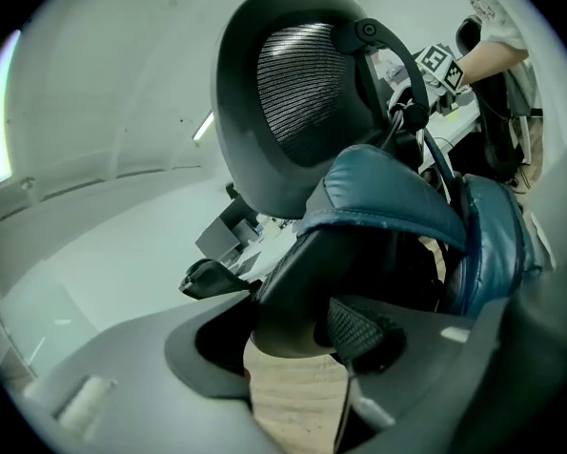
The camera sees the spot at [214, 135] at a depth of 322.2 cm.
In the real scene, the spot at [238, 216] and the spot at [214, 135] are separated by 318.7 cm, point to point.
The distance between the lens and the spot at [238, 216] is 147.2 cm.
